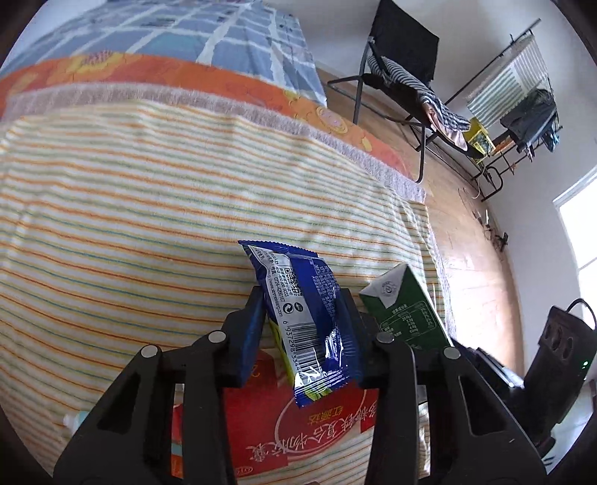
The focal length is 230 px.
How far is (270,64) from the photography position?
370 millimetres

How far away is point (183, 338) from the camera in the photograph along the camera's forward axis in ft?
0.371

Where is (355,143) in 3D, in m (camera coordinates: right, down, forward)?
(0.092, -0.150, 0.347)

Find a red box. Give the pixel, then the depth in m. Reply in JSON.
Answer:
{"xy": [269, 429], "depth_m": 0.090}

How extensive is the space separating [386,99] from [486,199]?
176.1 centimetres

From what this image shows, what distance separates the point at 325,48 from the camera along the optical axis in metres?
1.160

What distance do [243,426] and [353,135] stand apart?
1.311 feet

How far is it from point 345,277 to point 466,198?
2080mm

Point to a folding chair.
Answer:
(410, 44)

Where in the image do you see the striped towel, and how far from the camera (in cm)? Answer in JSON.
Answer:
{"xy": [149, 224], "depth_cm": 12.8}

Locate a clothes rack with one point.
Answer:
[522, 112]

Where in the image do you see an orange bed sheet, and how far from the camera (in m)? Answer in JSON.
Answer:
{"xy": [224, 78], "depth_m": 0.248}

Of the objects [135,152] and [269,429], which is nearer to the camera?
[269,429]

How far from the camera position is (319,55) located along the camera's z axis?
1.211 m

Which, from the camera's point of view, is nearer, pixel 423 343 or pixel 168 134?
pixel 423 343

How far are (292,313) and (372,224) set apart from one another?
163 millimetres

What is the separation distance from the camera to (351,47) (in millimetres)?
1139

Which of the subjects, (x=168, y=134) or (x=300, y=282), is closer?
(x=300, y=282)

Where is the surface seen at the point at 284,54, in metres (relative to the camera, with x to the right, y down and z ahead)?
(-0.037, -0.437, 0.428)

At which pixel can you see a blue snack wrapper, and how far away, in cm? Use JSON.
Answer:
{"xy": [310, 317], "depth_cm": 11.0}

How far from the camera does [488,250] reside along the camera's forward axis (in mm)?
1494

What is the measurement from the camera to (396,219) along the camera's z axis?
0.274m

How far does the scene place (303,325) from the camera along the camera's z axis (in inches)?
4.18
